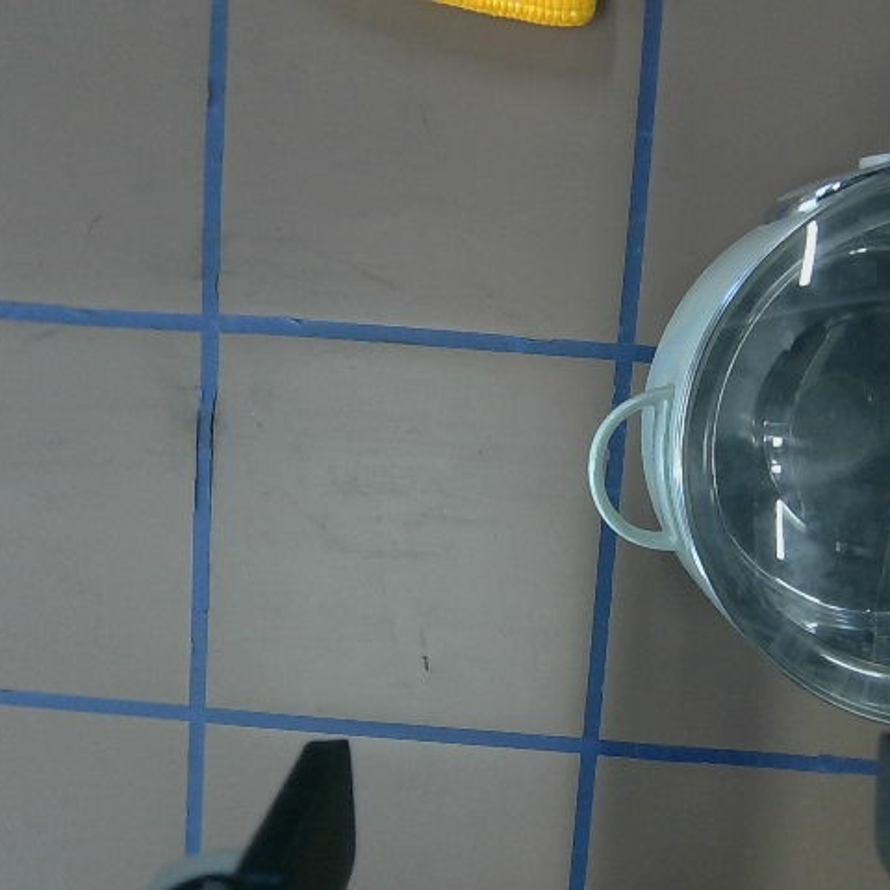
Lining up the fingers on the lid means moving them 14.1 cm right and 1.7 cm up.
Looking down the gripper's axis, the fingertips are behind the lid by 29.6 cm.
